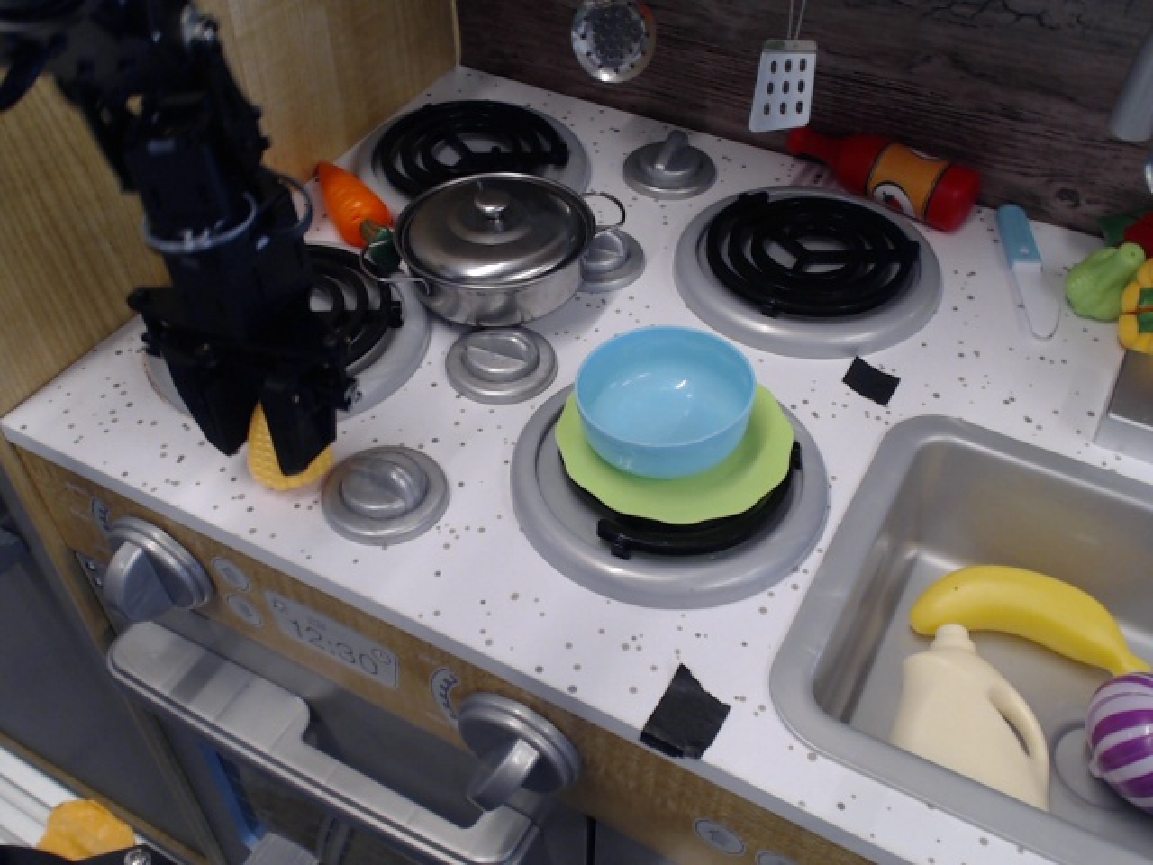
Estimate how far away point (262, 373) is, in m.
0.424
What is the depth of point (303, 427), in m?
0.424
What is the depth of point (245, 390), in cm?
46.3
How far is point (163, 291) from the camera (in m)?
0.434
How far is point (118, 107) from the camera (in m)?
0.372
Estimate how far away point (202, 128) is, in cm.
36.1
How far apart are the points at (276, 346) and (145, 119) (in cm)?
8.8
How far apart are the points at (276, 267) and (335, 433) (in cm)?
7.6
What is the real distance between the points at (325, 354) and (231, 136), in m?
0.081
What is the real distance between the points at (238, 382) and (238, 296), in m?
0.070
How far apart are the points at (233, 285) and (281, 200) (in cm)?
3.8
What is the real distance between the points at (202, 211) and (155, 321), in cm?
8.4
